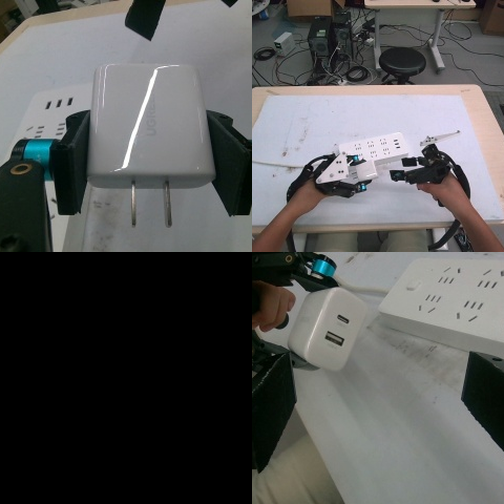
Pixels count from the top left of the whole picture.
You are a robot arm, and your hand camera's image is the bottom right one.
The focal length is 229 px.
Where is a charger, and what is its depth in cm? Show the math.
Location: (328, 328)
Opposite edges: (310, 362), (344, 290)
Size in pixels = sqrt((344 - 310)^2 + (362 - 290)^2) = 80 px
Real size ≈ 4.8 cm
Depth = focal length * real size / size in pixels = 229 * 4.8 / 80 = 13.7 cm
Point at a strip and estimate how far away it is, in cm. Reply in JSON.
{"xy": [496, 305], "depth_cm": 19.3}
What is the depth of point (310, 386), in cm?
30.7
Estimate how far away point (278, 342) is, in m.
0.40
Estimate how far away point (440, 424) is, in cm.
19.8
